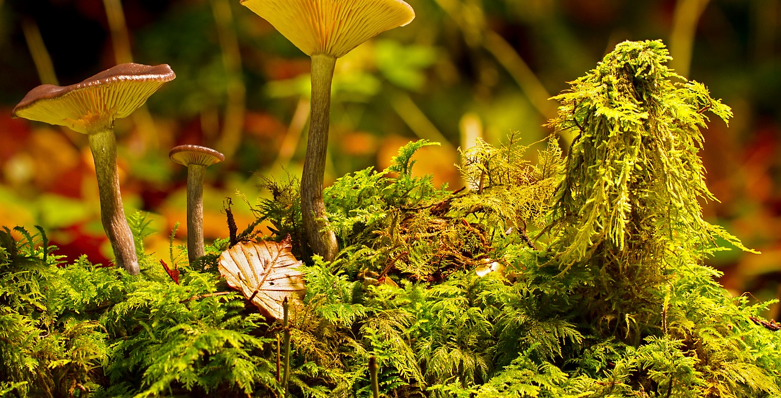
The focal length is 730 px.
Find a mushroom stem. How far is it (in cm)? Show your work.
Location: (318, 160)
Edges: (316, 253), (320, 54)
Span in pixels = sqrt((320 - 316)^2 + (253 - 54)^2) = 199 px
Physical span ≈ 6.5 cm
Depth = focal length * physical span / span in pixels = 730 * 6.5 / 199 = 23.8 cm
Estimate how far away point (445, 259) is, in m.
0.246
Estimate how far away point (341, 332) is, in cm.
21.1
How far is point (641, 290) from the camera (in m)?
0.213
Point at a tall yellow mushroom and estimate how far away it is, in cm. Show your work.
Location: (98, 126)
Edges: (92, 77), (130, 273)
Span in pixels = sqrt((130 - 92)^2 + (273 - 77)^2) = 200 px
Physical span ≈ 6.1 cm
Depth = focal length * physical span / span in pixels = 730 * 6.1 / 200 = 22.3 cm
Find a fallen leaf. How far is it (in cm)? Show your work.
Location: (265, 274)
Edges: (226, 250), (303, 298)
Span in pixels = sqrt((303 - 226)^2 + (298 - 250)^2) = 91 px
Physical span ≈ 2.7 cm
Depth = focal length * physical span / span in pixels = 730 * 2.7 / 91 = 21.7 cm
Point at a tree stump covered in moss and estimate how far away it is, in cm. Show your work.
Location: (633, 184)
Edges: (622, 334), (643, 43)
Span in pixels = sqrt((643 - 622)^2 + (334 - 43)^2) = 292 px
Physical span ≈ 8.4 cm
Depth = focal length * physical span / span in pixels = 730 * 8.4 / 292 = 21.0 cm
